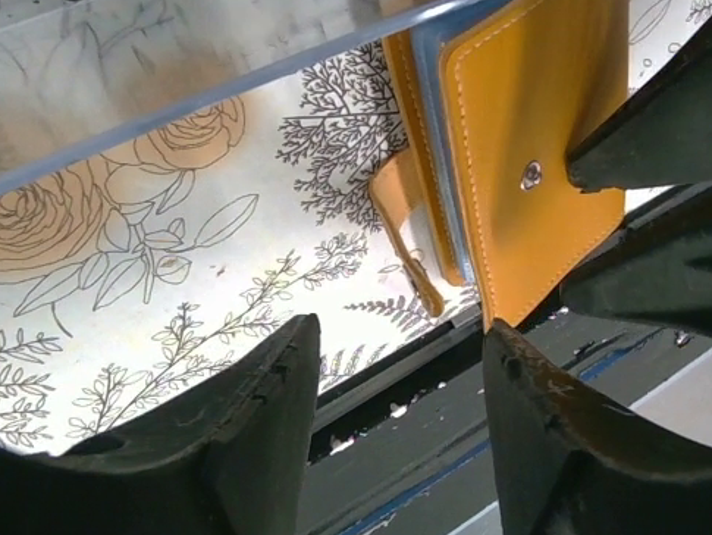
Operator: what's the real distance the surface at <604, 335> to the surface at <492, 265>
In millimetres, please. No need to be exact.
Robot: approximately 148 millimeters
Operator: what's the real distance the surface at <438, 30> to the surface at <699, 272>
In millimetres, please. No need to be exact.
Robot: approximately 80 millimeters
Operator: what's the real distance the surface at <289, 363> to the surface at <508, 403>
In millimetres, please. No need to be exact.
Robot: approximately 40 millimeters
